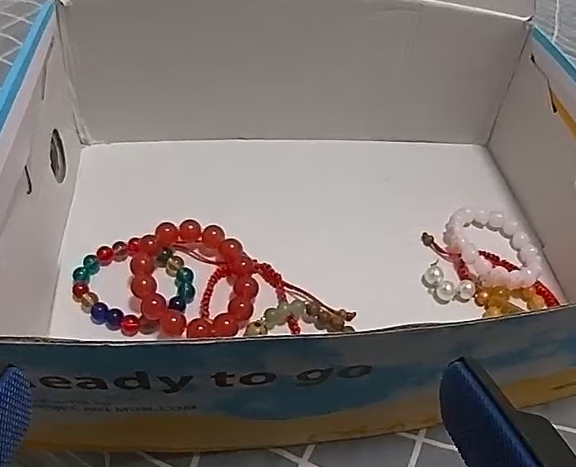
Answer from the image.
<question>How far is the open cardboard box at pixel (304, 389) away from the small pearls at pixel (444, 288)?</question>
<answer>15.2 centimeters</answer>
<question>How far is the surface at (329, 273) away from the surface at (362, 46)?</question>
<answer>15.4 centimeters</answer>
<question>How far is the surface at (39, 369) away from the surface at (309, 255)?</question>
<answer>19.2 centimeters</answer>
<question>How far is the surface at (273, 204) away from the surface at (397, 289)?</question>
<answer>9.7 centimeters</answer>
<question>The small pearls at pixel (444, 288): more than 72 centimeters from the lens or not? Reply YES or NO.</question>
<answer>NO</answer>
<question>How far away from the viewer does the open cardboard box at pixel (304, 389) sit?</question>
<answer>17.2 centimeters</answer>
